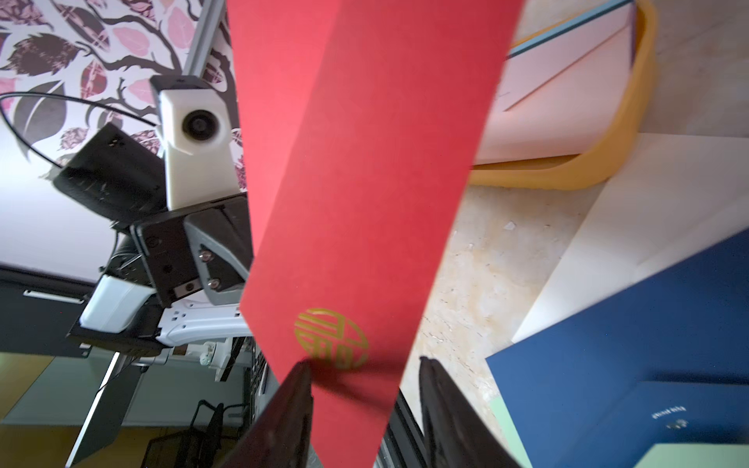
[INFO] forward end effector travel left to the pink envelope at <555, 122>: 9 in
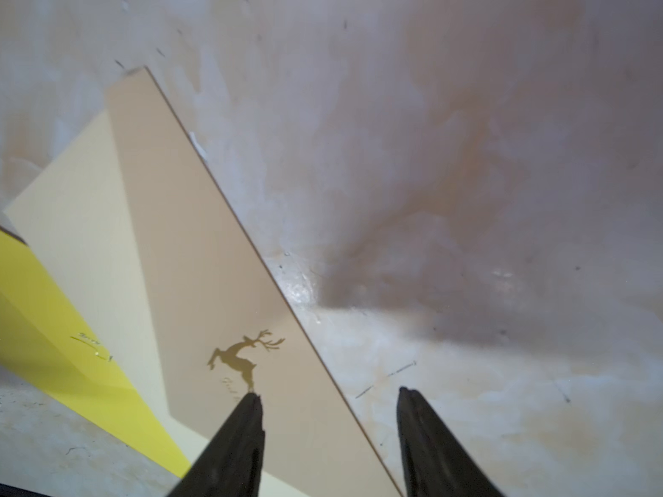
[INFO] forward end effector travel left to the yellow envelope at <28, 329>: 3 in
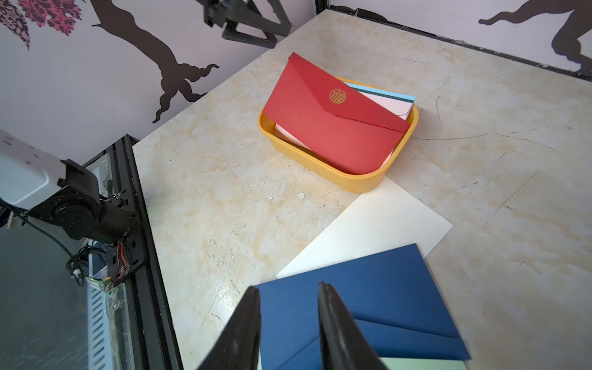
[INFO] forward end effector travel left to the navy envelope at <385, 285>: 4 in
